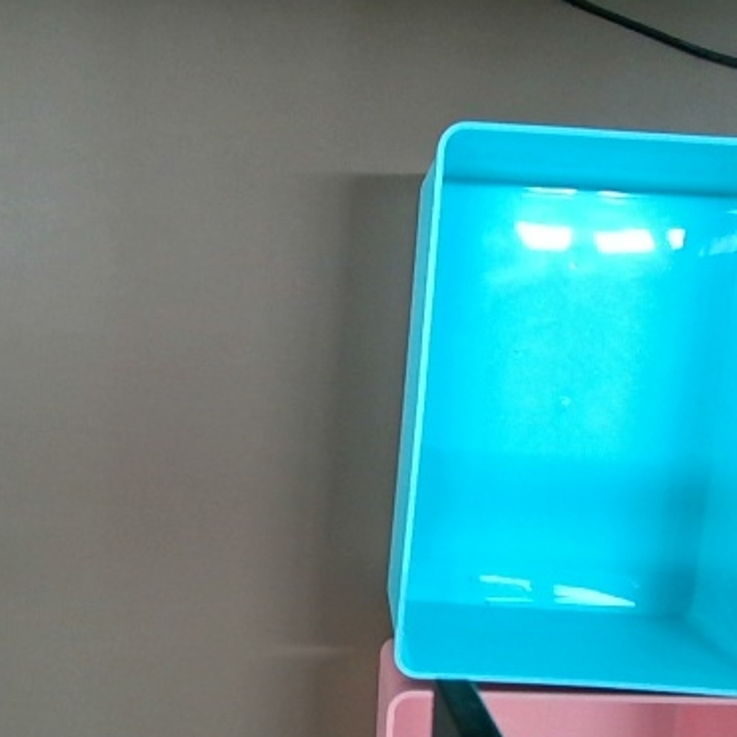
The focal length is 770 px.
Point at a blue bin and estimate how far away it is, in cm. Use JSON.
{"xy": [632, 317], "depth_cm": 53.2}
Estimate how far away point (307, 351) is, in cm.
53.7
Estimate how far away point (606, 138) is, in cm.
42.6
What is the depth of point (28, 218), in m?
0.53
